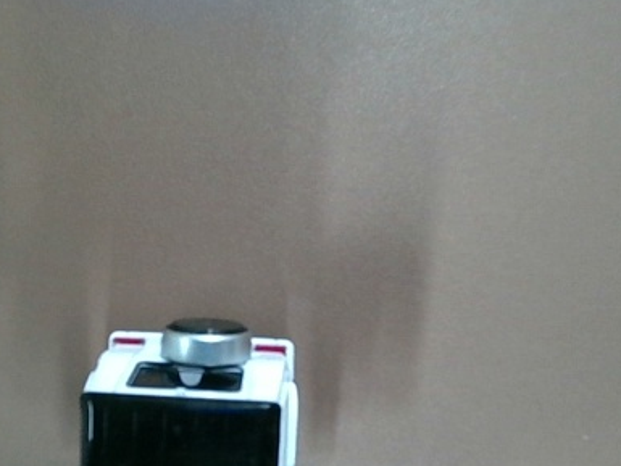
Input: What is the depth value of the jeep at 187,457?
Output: Approximately 12.3 centimetres.
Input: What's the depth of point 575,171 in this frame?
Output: Roughly 16.3 centimetres.
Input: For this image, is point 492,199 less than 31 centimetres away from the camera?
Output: Yep
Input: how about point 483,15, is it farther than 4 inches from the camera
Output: Yep
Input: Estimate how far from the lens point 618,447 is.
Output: Looks like 16.7 centimetres.
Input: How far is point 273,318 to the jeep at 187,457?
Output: About 4.7 centimetres.
